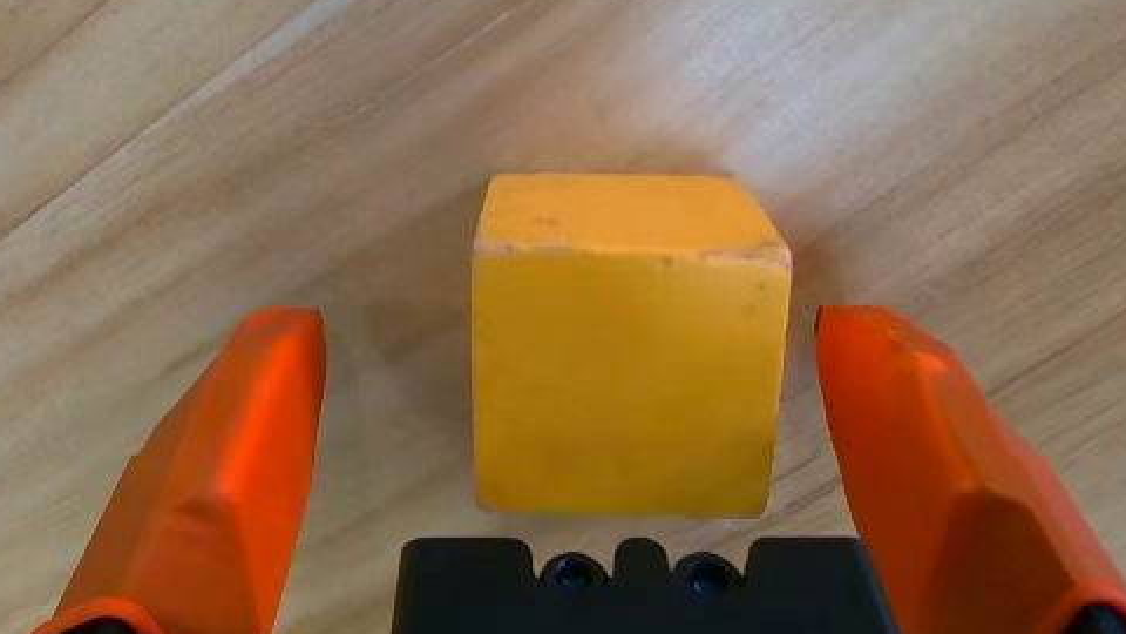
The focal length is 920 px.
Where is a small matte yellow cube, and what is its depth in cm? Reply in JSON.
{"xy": [627, 346], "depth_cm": 11.6}
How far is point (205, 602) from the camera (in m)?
0.099
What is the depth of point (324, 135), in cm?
14.9
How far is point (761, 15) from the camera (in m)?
0.141
